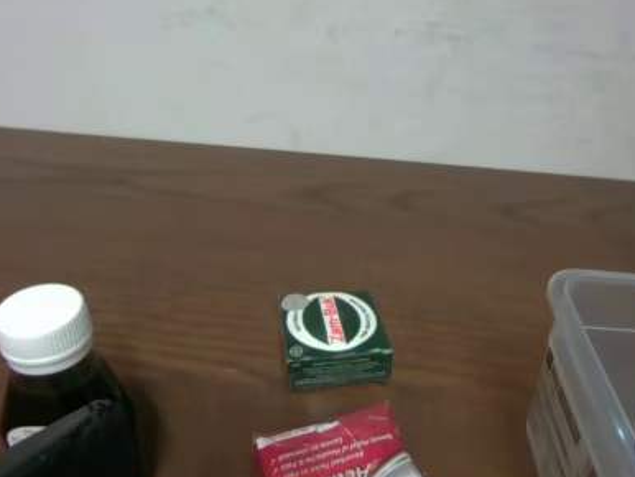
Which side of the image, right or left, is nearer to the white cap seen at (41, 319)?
Left
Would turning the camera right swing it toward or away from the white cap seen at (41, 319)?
Away from
